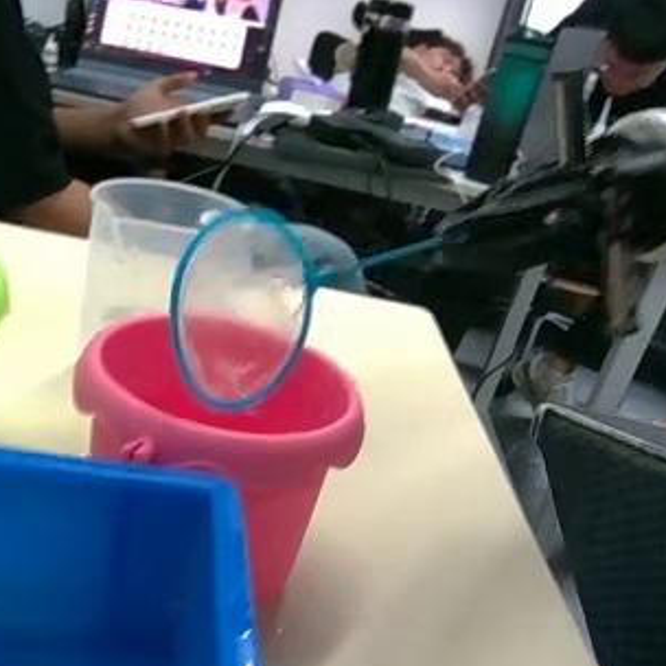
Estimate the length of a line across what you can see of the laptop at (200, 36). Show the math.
Real size ≈ 31.8 cm
Opposite edges: (86, 16), (269, 49)
Apparent size = √((269 − 86)² + (49 − 16)²) = 186 px
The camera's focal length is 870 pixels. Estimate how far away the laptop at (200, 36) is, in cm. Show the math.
Depth = focal length × real size / apparent size = 870 × 31.8 / 186 = 148.7 cm
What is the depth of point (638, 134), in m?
0.366
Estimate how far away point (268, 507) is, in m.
0.312
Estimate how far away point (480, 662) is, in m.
0.354
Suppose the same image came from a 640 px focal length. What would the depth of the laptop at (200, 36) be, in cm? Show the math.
Depth = focal length × real size / apparent size = 640 × 31.8 / 186 = 109.4 cm
